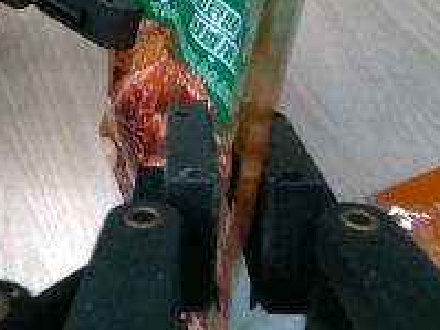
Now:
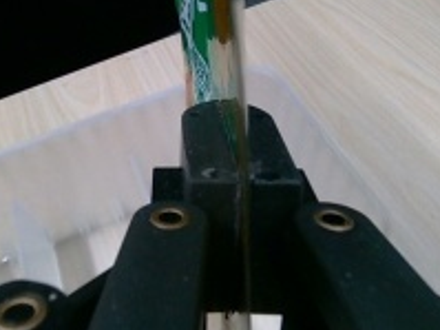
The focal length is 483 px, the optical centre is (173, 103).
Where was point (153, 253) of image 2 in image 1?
on the gripper
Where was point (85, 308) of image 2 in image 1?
on the gripper
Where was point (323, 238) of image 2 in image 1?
on the gripper
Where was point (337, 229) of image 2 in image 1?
on the gripper
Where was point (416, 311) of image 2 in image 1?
on the gripper
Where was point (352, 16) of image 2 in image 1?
out of view
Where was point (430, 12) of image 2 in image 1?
out of view
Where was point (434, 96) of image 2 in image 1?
out of view
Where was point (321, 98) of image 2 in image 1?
out of view
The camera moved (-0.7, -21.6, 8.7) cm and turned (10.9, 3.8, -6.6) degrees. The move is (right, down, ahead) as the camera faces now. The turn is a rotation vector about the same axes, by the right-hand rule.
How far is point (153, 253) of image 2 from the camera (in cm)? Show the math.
In image 1: it moves with the camera, so can't triangulate
Depth: about 6.3 cm
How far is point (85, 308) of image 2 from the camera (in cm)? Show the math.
In image 1: it moves with the camera, so can't triangulate
Depth: about 6.2 cm
